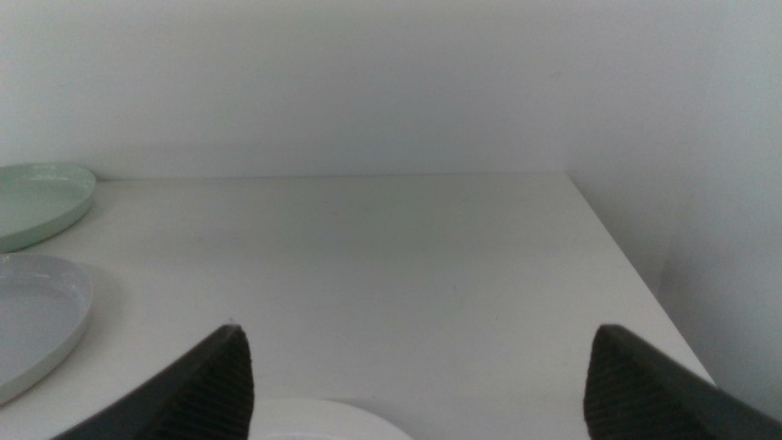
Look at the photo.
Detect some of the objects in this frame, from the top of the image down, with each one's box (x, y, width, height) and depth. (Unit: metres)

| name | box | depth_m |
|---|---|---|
| green plate | [0, 164, 95, 89] | 0.599 |
| white plate | [0, 254, 92, 151] | 0.424 |

